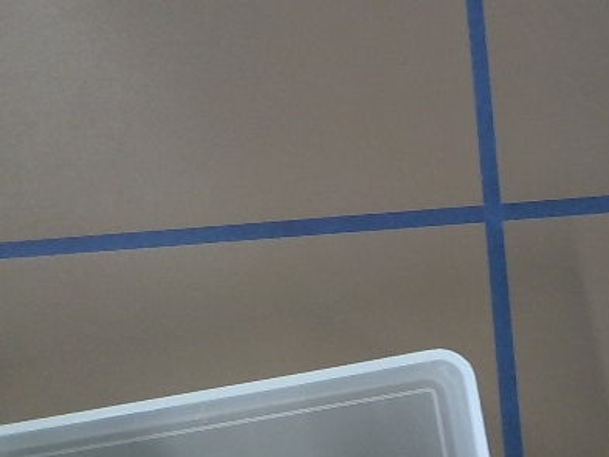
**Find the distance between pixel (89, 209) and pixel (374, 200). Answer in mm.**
170

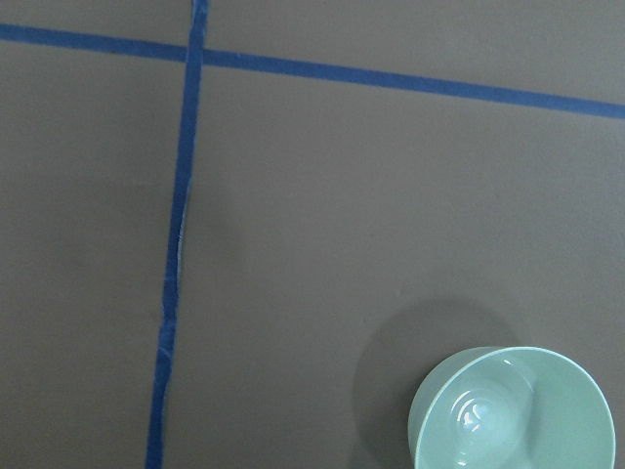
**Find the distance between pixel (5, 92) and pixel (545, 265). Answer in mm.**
345

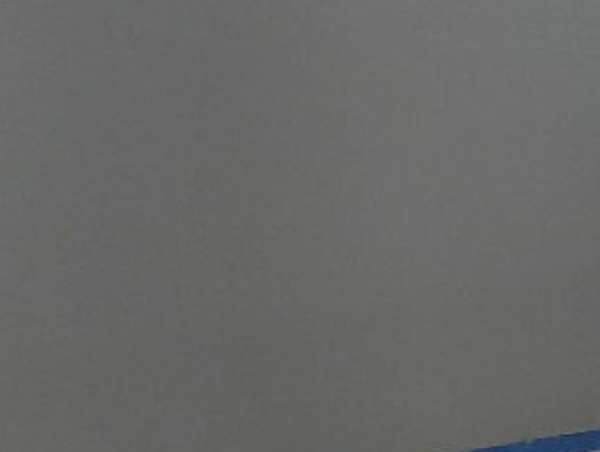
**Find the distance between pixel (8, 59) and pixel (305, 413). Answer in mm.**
235

